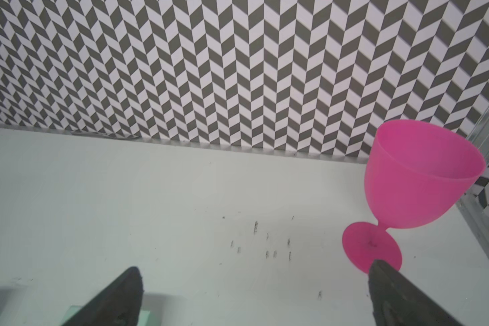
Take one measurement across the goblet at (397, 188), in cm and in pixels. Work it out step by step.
Real size ≈ 18.9 cm
Endpoints: (344, 250), (448, 130)
Size in the image = sqrt((448 - 344)^2 + (250 - 130)^2) = 159 px
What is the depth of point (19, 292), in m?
0.281
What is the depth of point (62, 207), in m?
0.377
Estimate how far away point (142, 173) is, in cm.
43.5
